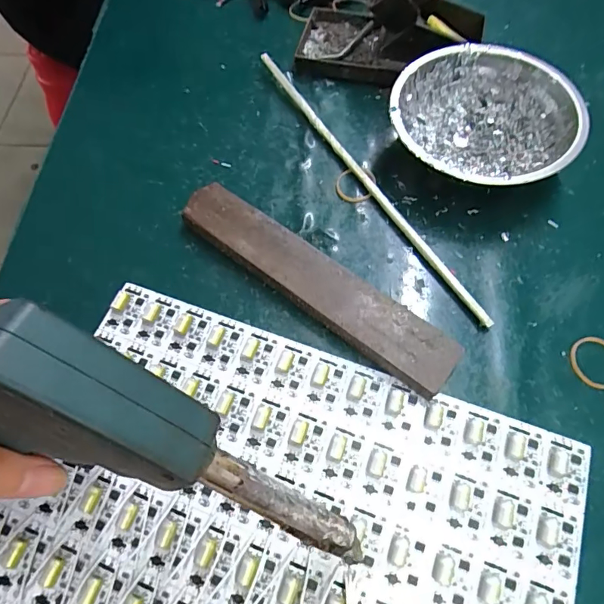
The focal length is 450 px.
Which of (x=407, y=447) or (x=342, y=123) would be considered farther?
(x=342, y=123)

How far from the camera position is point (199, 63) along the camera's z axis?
39.7 centimetres

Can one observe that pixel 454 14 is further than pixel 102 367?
Yes

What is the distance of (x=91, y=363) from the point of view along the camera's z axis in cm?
14.1

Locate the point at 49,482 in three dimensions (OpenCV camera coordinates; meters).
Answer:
(-0.103, 0.074, 0.184)

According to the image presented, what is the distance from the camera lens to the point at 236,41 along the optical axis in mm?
400

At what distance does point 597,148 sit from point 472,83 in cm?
10.4

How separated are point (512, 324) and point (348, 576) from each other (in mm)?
168

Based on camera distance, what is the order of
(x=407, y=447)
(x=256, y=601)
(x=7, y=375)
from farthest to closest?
1. (x=407, y=447)
2. (x=256, y=601)
3. (x=7, y=375)

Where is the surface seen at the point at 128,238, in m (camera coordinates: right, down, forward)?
(-0.123, -0.045, 0.316)

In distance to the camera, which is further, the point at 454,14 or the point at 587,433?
the point at 454,14

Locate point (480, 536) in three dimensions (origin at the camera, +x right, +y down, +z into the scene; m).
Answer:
(0.090, 0.118, 0.227)

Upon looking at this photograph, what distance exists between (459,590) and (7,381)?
0.713 ft

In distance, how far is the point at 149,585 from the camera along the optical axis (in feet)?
0.732

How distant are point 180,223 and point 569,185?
0.276 meters

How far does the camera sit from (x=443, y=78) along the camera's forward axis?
0.325 meters

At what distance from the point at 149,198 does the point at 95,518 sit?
21.1 cm

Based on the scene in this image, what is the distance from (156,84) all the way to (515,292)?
330mm

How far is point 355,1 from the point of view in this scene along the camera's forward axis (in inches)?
15.26

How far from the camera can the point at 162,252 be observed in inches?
12.29

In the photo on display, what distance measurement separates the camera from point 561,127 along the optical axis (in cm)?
30.1

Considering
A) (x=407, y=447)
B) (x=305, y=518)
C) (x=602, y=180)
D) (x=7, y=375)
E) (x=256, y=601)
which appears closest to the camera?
(x=7, y=375)

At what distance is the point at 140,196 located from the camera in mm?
329
